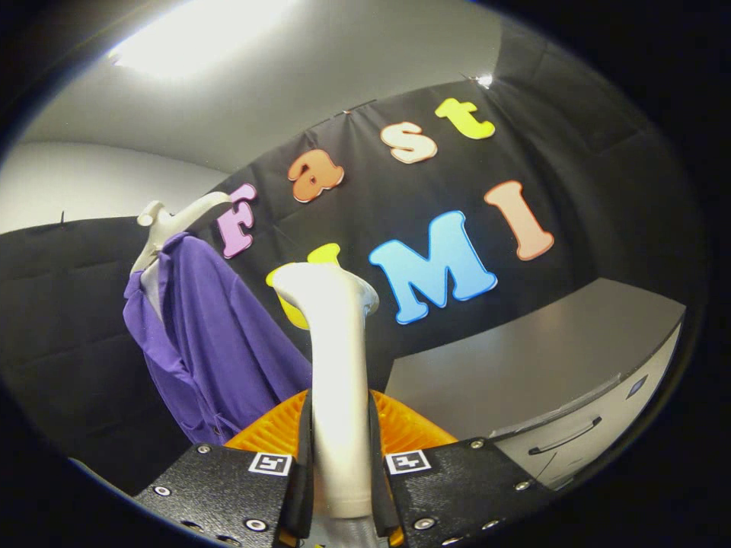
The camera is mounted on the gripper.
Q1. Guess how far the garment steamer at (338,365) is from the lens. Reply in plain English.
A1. The camera sees the garment steamer at (338,365) at a depth of 0.120 m.

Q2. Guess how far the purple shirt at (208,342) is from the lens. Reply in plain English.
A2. The camera sees the purple shirt at (208,342) at a depth of 0.298 m.

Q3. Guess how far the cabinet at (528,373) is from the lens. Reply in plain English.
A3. The camera sees the cabinet at (528,373) at a depth of 0.258 m.

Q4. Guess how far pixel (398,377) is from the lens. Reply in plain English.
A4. The camera sees pixel (398,377) at a depth of 0.418 m.

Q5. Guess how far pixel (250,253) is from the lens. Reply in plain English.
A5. The camera sees pixel (250,253) at a depth of 0.950 m.

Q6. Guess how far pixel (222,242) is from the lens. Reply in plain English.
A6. The camera sees pixel (222,242) at a depth of 0.974 m.

